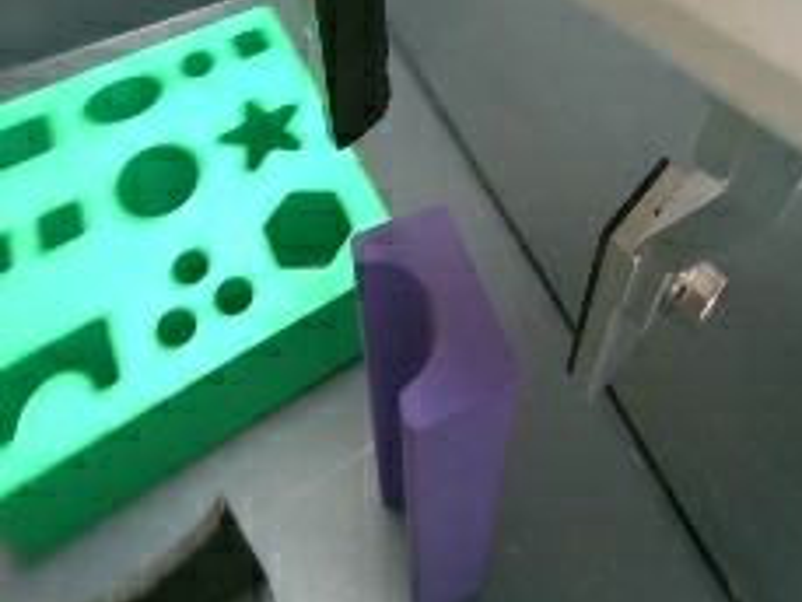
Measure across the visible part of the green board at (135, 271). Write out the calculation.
Physical size ≈ 23.4 cm
Edges: (35, 95), (227, 433)
Size in the image = √((227 − 35)² + (433 − 95)²) = 389 px
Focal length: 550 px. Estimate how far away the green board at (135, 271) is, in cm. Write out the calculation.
Depth = focal length × physical size / size in the image = 550 × 23.4 / 389 = 33.1 cm
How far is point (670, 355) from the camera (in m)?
0.300
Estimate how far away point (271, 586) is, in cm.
27.6
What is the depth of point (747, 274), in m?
0.277
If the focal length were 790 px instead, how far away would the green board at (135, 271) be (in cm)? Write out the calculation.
Depth = focal length × physical size / size in the image = 790 × 23.4 / 389 = 47.5 cm
